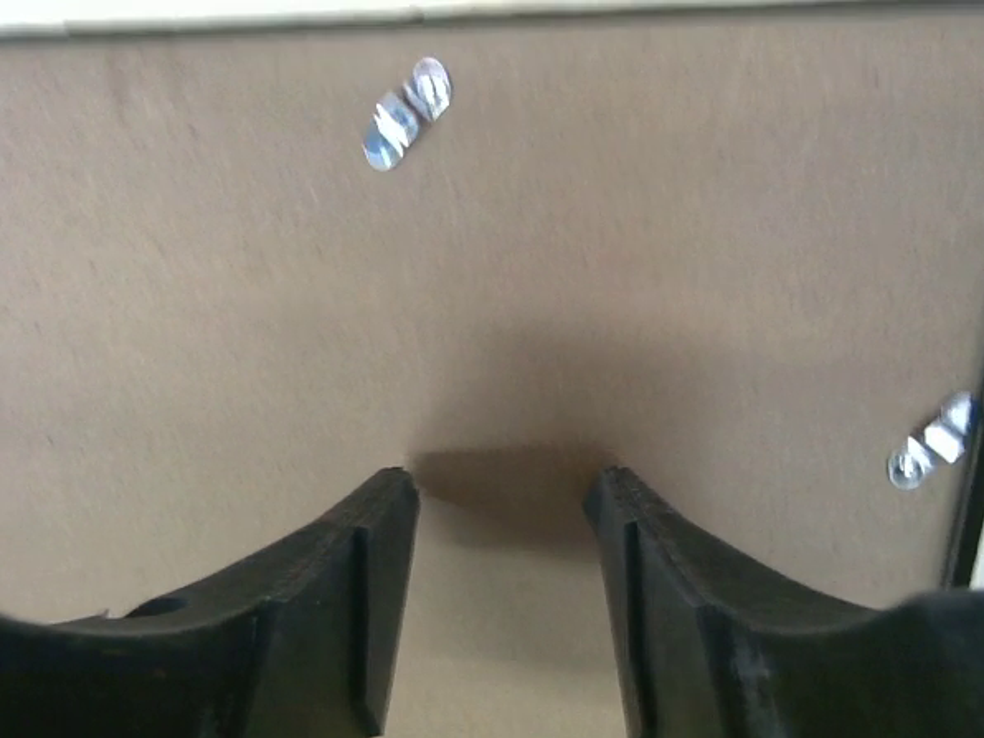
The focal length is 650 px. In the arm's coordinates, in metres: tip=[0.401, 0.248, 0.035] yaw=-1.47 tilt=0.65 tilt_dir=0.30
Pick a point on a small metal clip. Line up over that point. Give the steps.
Small metal clip: pixel (941, 441)
Where the gripper would land: (518, 461)
Offset right in the image ≈ 0.100 m
Offset up in the image ≈ 0.008 m
Image right, in the arm's axes = (cos(yaw), sin(yaw)) = (cos(-1.47), sin(-1.47)) = (0.101, -0.995)
Image up, in the arm's axes = (-sin(yaw), cos(yaw)) = (0.995, 0.101)
Move = offset right * image right + offset up * image up = 0.100 * (0.101, -0.995) + 0.008 * (0.995, 0.101) = (0.018, -0.099) m
Goal = tip + move = (0.401, 0.248) + (0.018, -0.099) = (0.419, 0.149) m
Length of the move = sqrt(0.018^2 + (-0.099)^2) = 0.101 m
Lined up before the move (within 0.02 m)? 0.101 >= 0.02, so no
